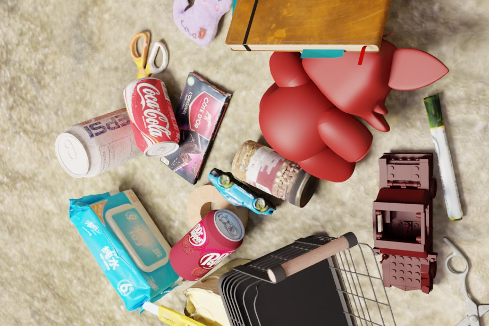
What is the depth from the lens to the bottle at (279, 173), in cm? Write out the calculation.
Opposite edges: (235, 154), (315, 190)
Actual size across the view ≈ 11.6 cm
Size in pixels = √((315 − 235)² + (190 − 154)²) = 88 px
Focal length ≈ 490 px
Distance = focal length × actual size ÷ size in pixels = 490 × 11.6 ÷ 88 = 64.6 cm
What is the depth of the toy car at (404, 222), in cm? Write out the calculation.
Opposite edges: (404, 151), (404, 290)
Actual size across the view ≈ 16.2 cm
Size in pixels = 290 − 151 = 139 px
Distance = focal length × actual size ÷ size in pixels = 490 × 16.2 ÷ 139 = 57.1 cm
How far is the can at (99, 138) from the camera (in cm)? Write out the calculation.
Opposite edges: (57, 159), (132, 130)
Actual size across the view ≈ 12.0 cm
Size in pixels = √((132 − 57)² + (159 − 130)²) = 80 px
Distance = focal length × actual size ÷ size in pixels = 490 × 12.0 ÷ 80 = 73.5 cm
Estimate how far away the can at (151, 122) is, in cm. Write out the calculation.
Opposite edges: (141, 78), (162, 156)
Actual size across the view ≈ 11.7 cm
Size in pixels = √((162 − 141)² + (156 − 78)²) = 81 px
Distance = focal length × actual size ÷ size in pixels = 490 × 11.7 ÷ 81 = 70.8 cm
